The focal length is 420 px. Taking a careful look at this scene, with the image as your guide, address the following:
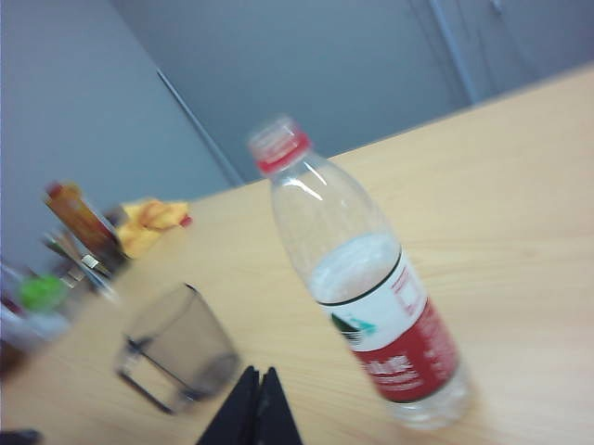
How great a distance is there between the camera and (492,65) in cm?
171.7

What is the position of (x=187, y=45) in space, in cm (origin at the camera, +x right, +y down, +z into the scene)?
(-62.8, -96.4, 232.8)

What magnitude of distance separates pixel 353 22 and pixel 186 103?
3.977 ft

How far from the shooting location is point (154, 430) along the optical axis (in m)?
0.445

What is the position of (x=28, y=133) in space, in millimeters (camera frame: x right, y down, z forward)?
(-1270, -405, 1964)

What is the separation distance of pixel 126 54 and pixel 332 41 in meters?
1.248

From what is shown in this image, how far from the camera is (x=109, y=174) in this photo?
2230 millimetres

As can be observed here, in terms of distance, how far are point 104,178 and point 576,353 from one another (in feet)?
7.528

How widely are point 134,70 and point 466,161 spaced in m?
2.362

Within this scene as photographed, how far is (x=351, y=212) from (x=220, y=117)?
2.460 meters

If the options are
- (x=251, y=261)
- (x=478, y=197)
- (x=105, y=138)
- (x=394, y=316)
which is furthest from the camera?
(x=105, y=138)

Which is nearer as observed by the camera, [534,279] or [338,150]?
[534,279]

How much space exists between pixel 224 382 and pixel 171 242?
637mm

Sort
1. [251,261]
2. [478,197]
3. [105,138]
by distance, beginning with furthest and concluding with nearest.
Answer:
[105,138]
[251,261]
[478,197]

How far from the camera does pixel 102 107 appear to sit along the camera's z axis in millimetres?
2264

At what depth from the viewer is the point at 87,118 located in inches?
86.29

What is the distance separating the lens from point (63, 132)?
2089mm

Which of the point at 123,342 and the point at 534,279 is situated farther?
the point at 123,342

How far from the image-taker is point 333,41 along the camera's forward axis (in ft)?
6.368

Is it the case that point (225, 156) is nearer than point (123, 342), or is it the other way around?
point (123, 342)

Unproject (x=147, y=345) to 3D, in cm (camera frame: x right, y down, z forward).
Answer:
(-14.4, 11.5, 39.3)

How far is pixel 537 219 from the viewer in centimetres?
39.9

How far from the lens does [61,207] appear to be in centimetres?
113.0
